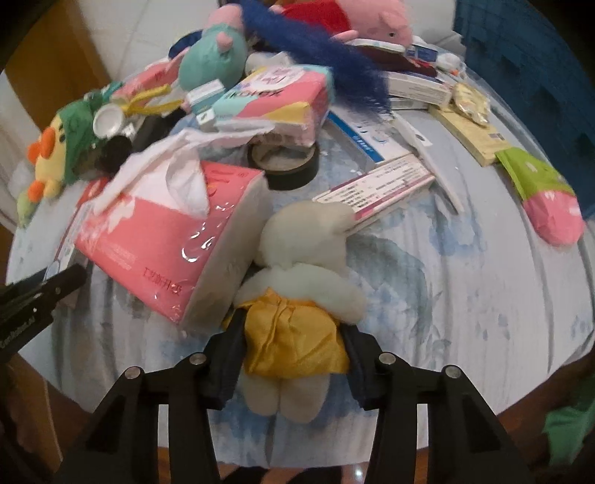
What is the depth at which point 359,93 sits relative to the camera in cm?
15.2

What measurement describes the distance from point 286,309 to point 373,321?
0.192ft

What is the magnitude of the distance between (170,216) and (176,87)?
0.34 metres

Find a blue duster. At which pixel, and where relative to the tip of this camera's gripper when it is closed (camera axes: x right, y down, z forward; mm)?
(323, 63), offset (27, -210, 24)

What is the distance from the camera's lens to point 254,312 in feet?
0.32

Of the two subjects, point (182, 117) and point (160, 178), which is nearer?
point (160, 178)

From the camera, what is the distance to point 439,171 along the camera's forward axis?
0.14m

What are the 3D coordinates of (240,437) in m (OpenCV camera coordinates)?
(-0.030, 0.106, 0.100)

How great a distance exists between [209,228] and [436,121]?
273 millimetres

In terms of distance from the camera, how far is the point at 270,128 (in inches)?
5.27

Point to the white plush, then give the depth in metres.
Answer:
(304, 239), 0.109 metres

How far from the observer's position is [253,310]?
0.10 meters

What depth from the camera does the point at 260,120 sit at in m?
0.13

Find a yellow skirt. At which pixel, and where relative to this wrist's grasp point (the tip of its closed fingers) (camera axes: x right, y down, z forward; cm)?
(296, 338), offset (0.0, -0.3, -4.0)

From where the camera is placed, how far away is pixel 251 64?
0.706 ft

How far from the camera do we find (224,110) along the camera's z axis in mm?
135

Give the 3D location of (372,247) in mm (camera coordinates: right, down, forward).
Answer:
(51, -5, 142)

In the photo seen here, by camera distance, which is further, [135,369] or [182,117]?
[182,117]

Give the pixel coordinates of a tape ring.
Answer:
[282, 164]

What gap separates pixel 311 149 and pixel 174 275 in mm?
127

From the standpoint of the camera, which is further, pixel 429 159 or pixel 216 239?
pixel 429 159
